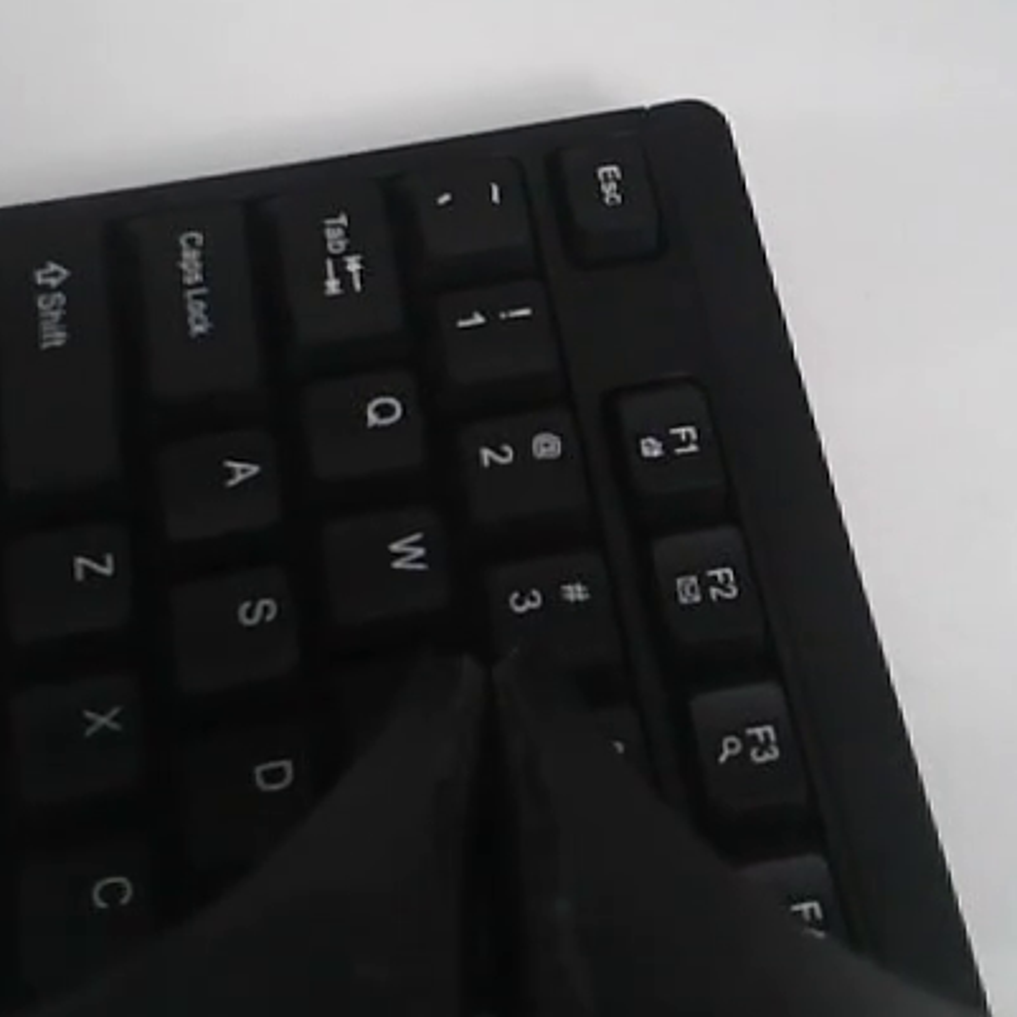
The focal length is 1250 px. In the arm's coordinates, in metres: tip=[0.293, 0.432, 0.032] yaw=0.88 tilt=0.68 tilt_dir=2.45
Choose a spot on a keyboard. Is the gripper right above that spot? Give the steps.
Keyboard: at (171, 485)
Where the gripper would land: (475, 830)
Error right in the image: about -0.039 m
Error up in the image: about 0.041 m
Image right, in the arm's axes = (cos(yaw), sin(yaw)) = (cos(0.88), sin(0.88)) = (0.637, 0.771)
Image up, in the arm's axes = (-sin(yaw), cos(yaw)) = (-0.771, 0.637)
Move = error right * image right + error up * image up = -0.039 * (0.637, 0.771) + 0.041 * (-0.771, 0.637) = (-0.056, -0.004) m
Target = tip + move = (0.293, 0.432) + (-0.056, -0.004) = (0.237, 0.428) m
Length of the move = sqrt((-0.056)^2 + (-0.004)^2) = 0.056 m
Lined up (within 0.02 m)? 0.056 >= 0.02, so no
